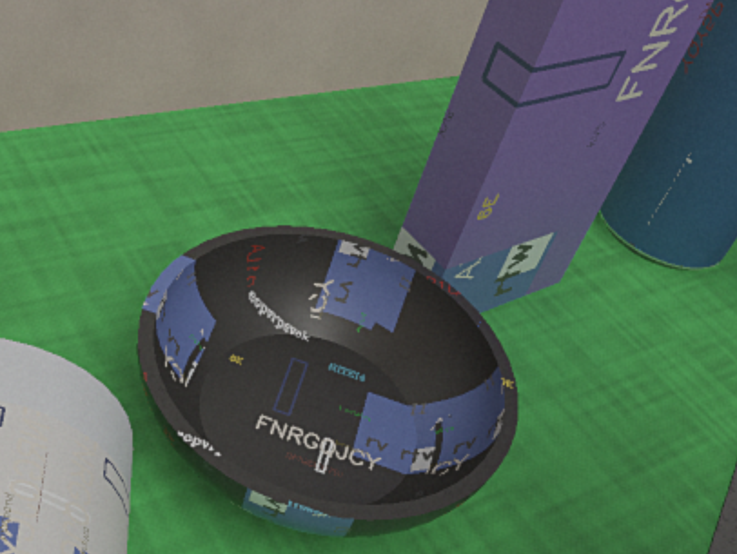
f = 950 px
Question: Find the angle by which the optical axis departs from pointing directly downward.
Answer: 51°

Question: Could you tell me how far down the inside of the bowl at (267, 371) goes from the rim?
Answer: 2.6 centimeters

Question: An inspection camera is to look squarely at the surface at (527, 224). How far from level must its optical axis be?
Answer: 0°

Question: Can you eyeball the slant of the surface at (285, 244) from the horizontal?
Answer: 80°

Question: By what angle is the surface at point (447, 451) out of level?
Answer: 48°

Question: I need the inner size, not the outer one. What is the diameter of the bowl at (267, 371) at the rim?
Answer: 9.2 centimeters

